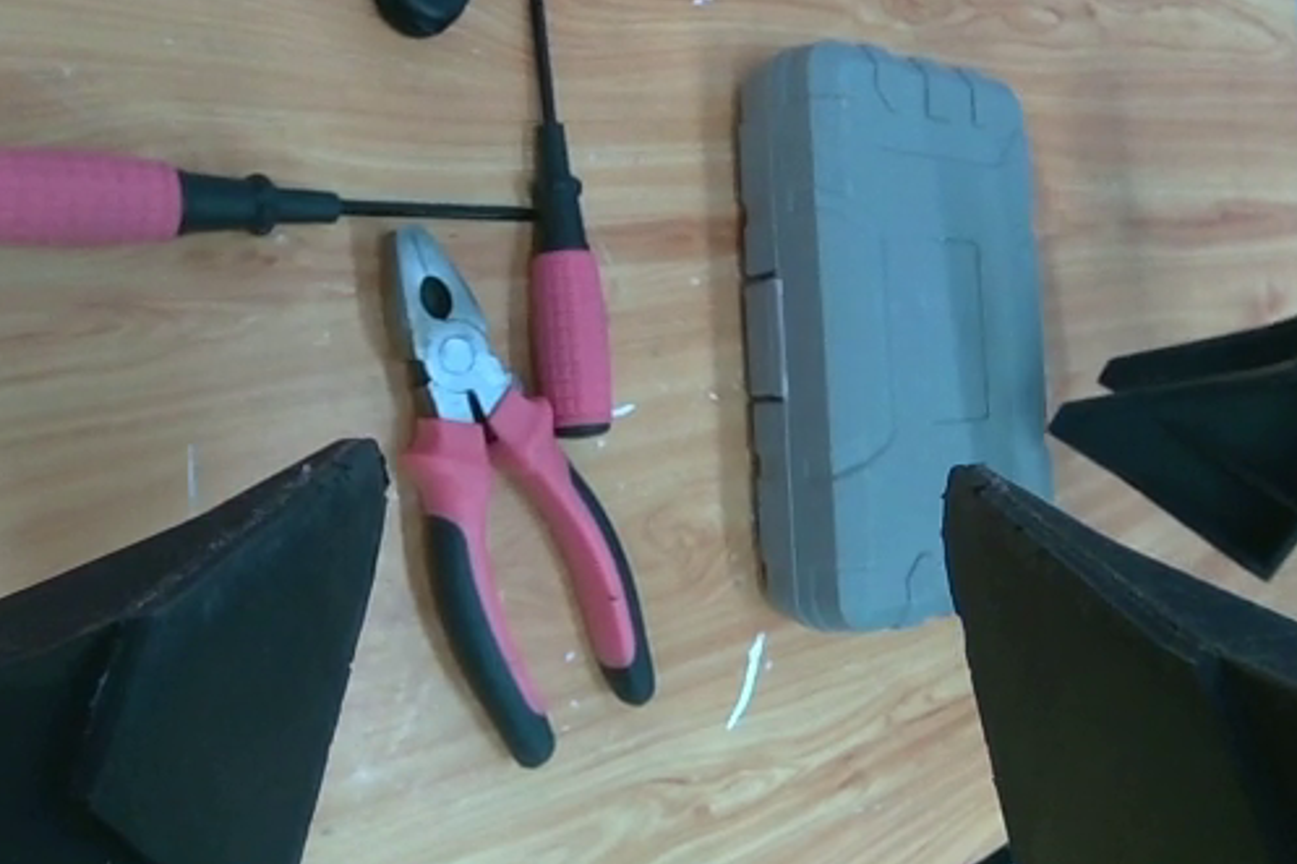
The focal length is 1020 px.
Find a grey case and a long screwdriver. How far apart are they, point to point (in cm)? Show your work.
Grey case: at (893, 280), depth ≈ 34.4 cm
Long screwdriver: at (570, 306), depth ≈ 30.2 cm
Offset across the image ≈ 10.6 cm
Depth offset = 34.4 − 30.2 = 4.2 cm
Distance = √(offset across the image² + depth offset²) = √(10.6² + 4.2²) = 11.4 cm
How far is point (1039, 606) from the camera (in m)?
0.11
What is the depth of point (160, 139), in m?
0.26
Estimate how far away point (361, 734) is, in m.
0.28
